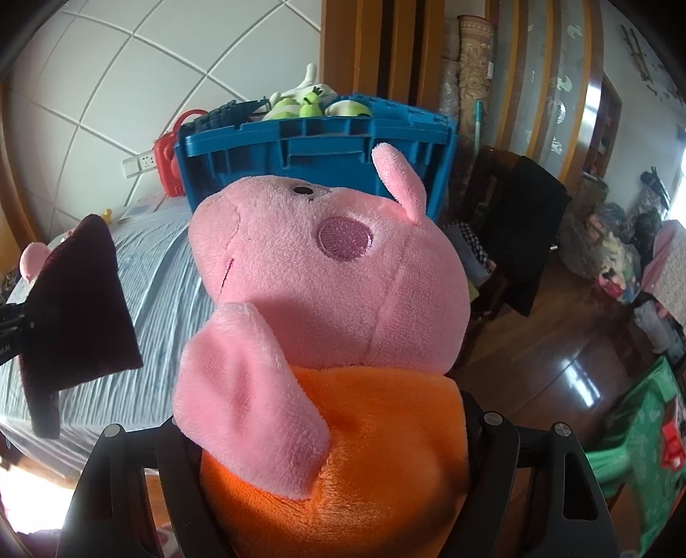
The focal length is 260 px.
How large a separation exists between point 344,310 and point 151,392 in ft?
1.338

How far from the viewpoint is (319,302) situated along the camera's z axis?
0.081 m

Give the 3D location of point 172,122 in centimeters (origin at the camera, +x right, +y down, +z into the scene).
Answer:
(-64.7, -66.8, 72.2)

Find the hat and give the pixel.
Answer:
(82,296)

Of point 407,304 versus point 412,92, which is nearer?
point 407,304

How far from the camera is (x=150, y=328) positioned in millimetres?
404

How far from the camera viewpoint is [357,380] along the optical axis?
7.2cm

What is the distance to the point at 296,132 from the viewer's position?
29.8cm

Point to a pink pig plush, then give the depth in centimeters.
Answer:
[326, 275], 8.2 centimeters

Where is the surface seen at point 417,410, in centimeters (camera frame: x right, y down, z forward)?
(2.3, 3.3, 6.8)

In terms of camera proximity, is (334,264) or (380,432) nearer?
(380,432)

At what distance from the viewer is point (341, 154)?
33.1cm

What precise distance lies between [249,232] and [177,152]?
306mm

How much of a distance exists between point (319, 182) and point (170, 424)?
0.373m

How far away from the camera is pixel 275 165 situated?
33.1 cm

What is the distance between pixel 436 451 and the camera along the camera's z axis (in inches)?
2.41

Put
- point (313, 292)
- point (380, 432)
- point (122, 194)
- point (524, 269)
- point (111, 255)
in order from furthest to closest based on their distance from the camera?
point (122, 194) > point (524, 269) > point (111, 255) > point (313, 292) > point (380, 432)

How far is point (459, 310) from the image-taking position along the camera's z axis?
87 millimetres

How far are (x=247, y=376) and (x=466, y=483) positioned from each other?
2.76 inches
